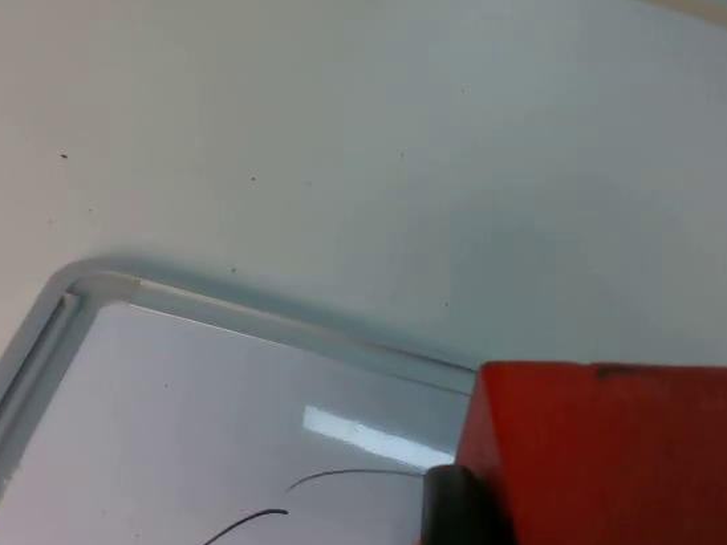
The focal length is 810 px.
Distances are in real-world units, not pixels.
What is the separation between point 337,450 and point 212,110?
191 millimetres

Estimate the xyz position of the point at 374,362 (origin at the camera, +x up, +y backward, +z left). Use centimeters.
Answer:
(-3.0, -26.8, -0.4)

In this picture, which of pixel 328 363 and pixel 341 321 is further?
pixel 341 321

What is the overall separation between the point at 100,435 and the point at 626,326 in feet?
0.662

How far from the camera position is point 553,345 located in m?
0.302

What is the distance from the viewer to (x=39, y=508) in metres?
0.203

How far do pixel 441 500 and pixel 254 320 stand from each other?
177mm

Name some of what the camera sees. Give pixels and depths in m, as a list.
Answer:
- red cube (622,474): 0.109 m

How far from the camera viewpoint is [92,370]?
0.239 meters

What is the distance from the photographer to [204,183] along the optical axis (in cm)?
32.7

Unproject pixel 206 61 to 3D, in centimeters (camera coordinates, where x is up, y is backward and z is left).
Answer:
(10.3, -40.1, 7.7)

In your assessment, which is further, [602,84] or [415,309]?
[602,84]

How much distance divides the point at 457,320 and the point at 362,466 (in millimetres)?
83

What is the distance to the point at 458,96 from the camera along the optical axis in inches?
17.12

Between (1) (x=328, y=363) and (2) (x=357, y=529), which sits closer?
(2) (x=357, y=529)

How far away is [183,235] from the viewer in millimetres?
300

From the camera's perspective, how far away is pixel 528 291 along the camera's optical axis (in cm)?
32.3

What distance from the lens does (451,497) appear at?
0.329 feet
